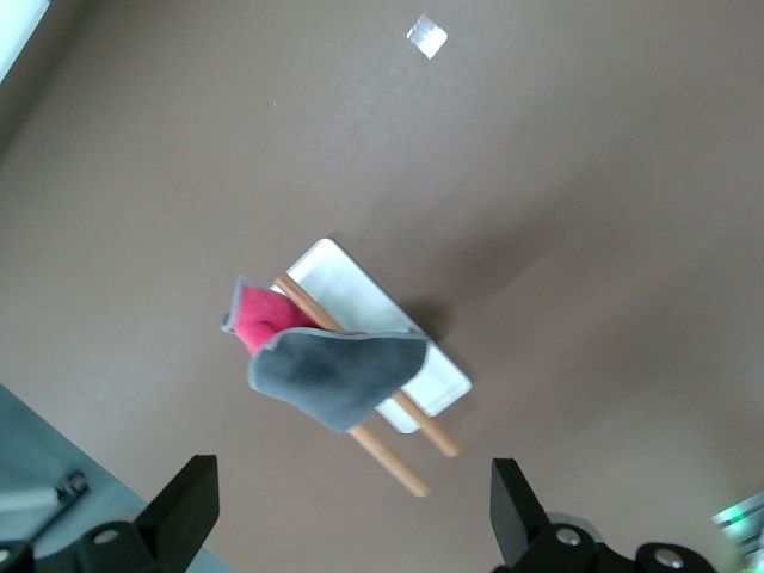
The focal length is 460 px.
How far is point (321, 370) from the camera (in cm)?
39.7
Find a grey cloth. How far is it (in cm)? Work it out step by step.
Position in the image: (332, 375)
Edges: (248, 375), (404, 384)
Size in pixels = sqrt((404 - 248)^2 + (384 - 375)^2) = 156 px
Actual size: about 13.3 cm
Distance from the camera = focal length * actual size / size in pixels = 460 * 13.3 / 156 = 39.2 cm
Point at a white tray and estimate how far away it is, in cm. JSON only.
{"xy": [325, 271], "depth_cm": 51.3}
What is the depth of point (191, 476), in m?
0.133
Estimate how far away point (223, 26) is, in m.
0.452
